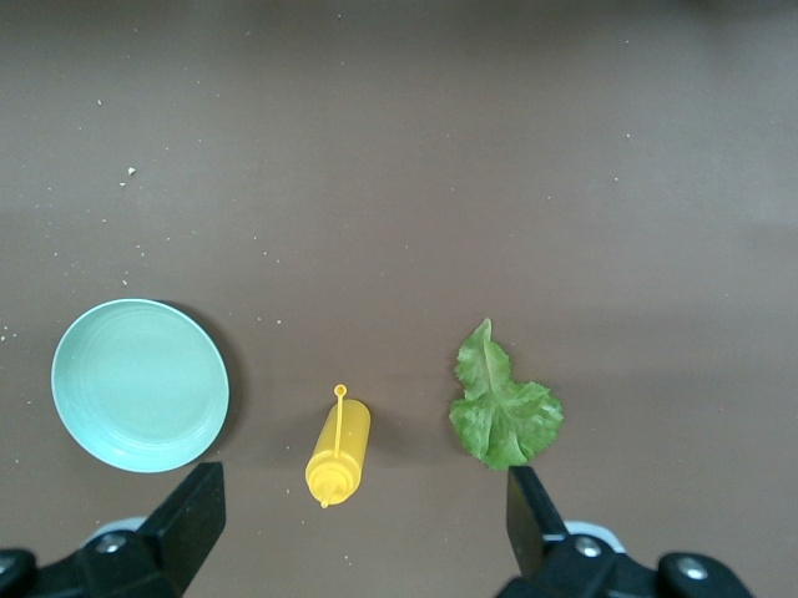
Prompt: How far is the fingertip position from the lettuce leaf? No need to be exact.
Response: 395 millimeters

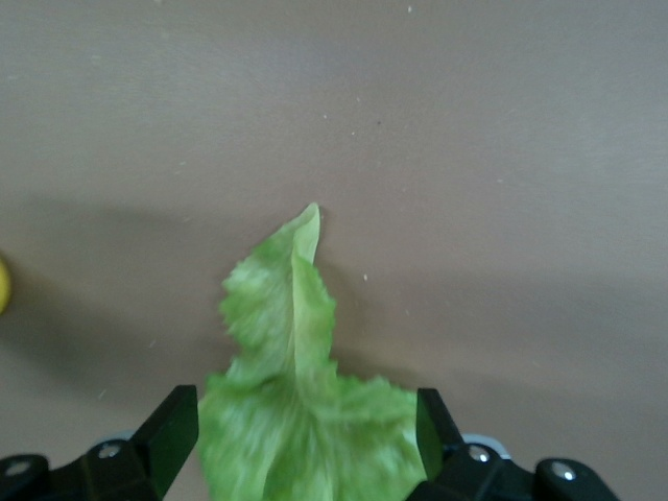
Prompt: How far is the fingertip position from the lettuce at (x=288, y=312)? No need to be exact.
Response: 43 millimeters

